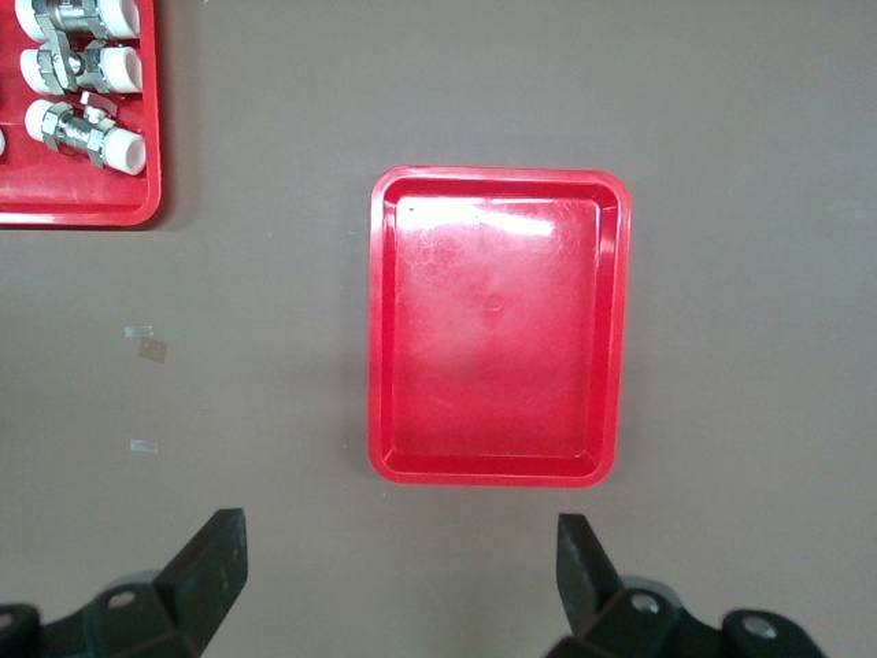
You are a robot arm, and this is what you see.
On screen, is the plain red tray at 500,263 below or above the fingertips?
above

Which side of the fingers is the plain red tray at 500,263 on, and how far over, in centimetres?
right: 8

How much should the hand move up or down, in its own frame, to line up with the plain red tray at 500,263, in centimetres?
up: 8

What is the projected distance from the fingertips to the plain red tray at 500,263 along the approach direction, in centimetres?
42

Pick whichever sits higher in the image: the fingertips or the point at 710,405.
the point at 710,405

